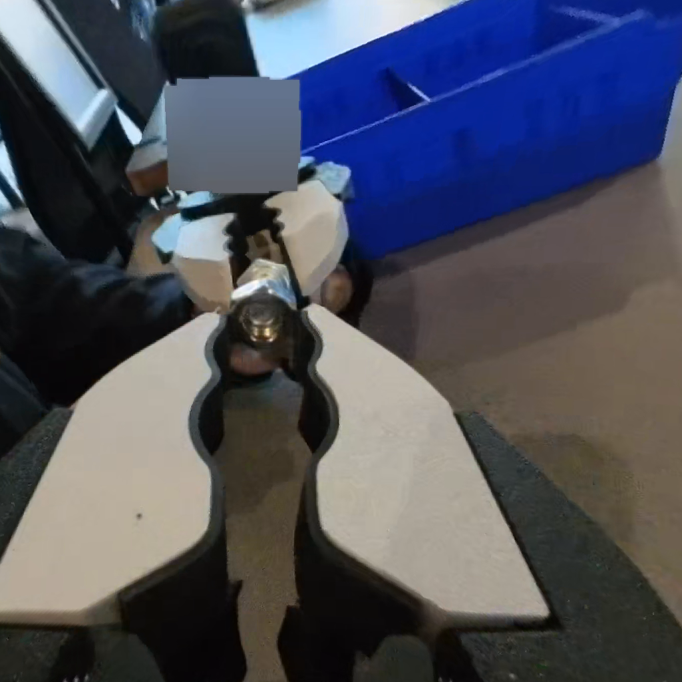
Query: Does the camera see the nut at <259, 321> at a greater distance than the spot at pixel <613, 231>?
Result: no
Query: Give me the depth of the spot at pixel <51, 316>.
Result: roughly 35.7 centimetres
Query: Can you see whether the spot at pixel <213, 671> or the spot at pixel <68, 281> is farther from the camera?
Result: the spot at pixel <68, 281>
